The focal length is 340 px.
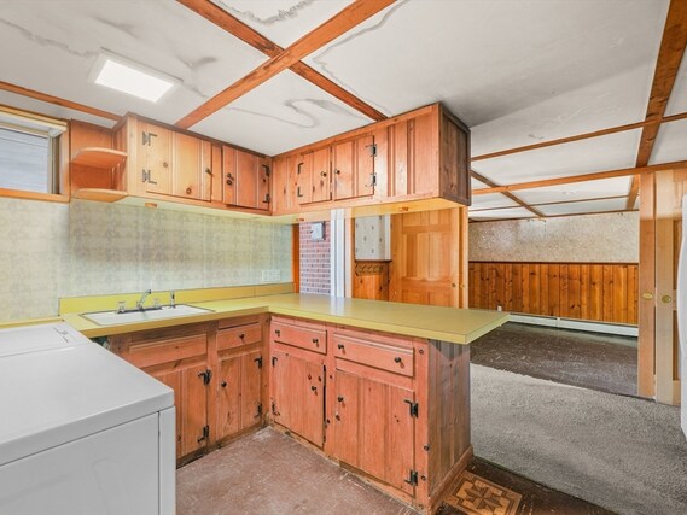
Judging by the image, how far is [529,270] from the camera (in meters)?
6.51

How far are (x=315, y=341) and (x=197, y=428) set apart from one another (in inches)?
36.8

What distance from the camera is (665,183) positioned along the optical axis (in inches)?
117

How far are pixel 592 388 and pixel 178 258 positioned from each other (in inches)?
159

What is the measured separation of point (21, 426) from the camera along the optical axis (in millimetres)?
774

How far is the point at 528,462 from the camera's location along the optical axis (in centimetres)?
210

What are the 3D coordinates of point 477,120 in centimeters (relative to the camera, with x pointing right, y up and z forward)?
(87, 89, 214)

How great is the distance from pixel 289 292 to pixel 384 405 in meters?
1.90

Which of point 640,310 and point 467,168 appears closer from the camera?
point 467,168

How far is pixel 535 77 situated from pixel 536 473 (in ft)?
7.36

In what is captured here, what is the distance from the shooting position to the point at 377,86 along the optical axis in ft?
5.85

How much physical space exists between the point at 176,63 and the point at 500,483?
2811 mm

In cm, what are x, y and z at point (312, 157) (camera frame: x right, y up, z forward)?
(-25, 80, 271)

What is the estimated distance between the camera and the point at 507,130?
229 centimetres

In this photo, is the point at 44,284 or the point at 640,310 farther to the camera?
the point at 640,310

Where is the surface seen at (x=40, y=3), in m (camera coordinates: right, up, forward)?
(-1.11, 0.93, 1.28)

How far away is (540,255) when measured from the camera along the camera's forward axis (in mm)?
6502

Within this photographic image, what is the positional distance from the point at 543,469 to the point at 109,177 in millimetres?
3460

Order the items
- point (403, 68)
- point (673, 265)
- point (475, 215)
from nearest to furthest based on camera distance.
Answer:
point (403, 68)
point (673, 265)
point (475, 215)

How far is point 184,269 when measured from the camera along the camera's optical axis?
110 inches

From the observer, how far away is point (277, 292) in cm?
341

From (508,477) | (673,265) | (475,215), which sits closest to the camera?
(508,477)

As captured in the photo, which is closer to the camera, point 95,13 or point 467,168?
point 95,13
